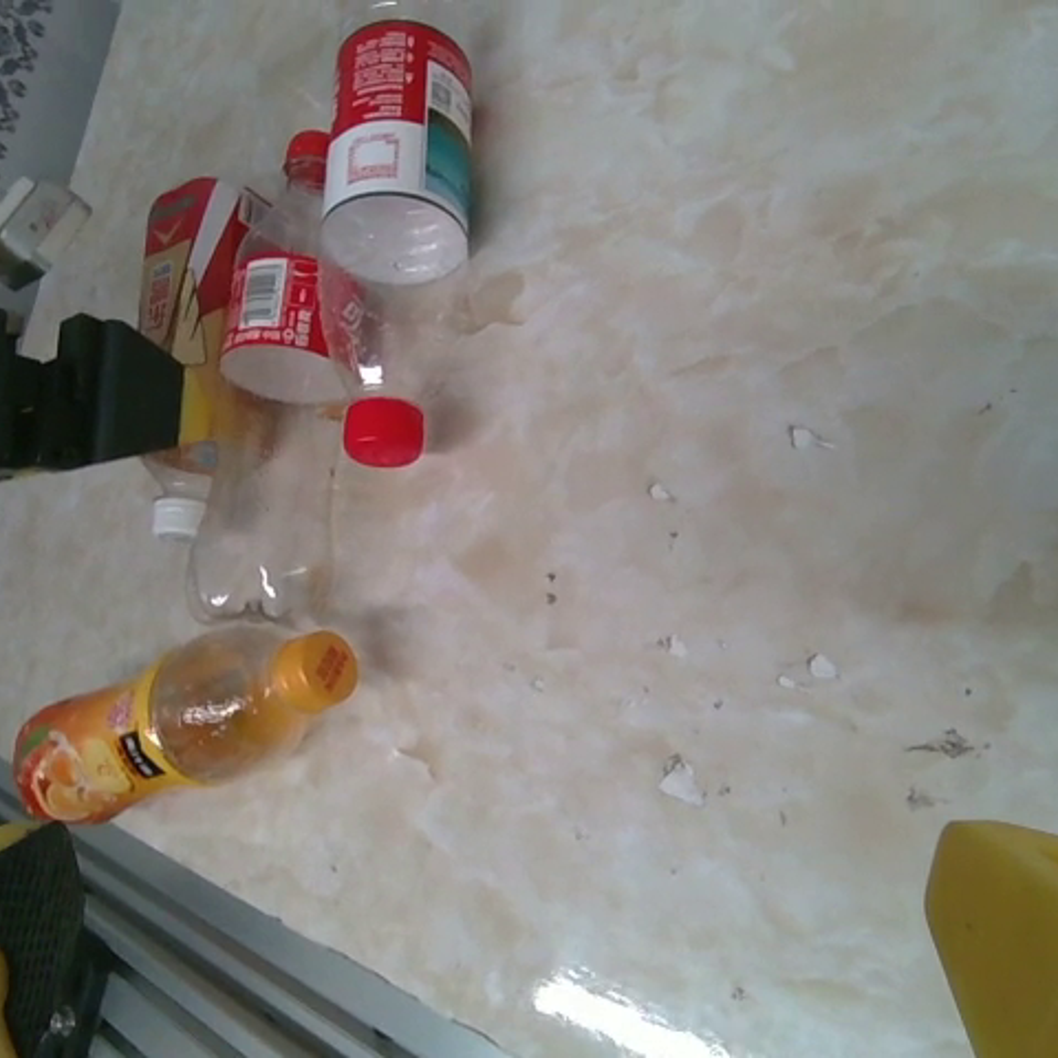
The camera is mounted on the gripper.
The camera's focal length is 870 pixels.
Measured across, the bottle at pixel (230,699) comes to 5 cm.
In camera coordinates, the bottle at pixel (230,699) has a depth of 35 cm.
